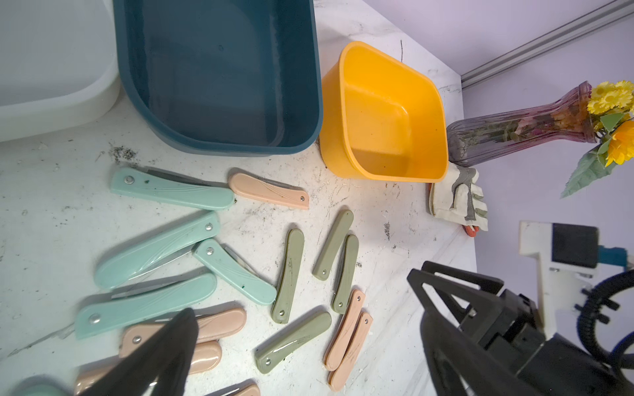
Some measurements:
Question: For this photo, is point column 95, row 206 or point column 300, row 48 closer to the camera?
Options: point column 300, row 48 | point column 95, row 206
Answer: point column 95, row 206

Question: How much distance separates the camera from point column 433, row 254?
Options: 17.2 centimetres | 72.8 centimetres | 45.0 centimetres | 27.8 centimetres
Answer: 45.0 centimetres

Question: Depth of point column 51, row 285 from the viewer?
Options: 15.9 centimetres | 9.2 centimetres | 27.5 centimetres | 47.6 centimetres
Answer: 15.9 centimetres

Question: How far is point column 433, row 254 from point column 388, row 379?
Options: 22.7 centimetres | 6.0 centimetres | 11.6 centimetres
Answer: 22.7 centimetres

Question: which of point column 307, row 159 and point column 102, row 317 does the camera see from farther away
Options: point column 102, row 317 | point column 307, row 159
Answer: point column 307, row 159

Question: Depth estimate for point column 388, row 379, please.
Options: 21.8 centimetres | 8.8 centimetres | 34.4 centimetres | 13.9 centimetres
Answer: 34.4 centimetres

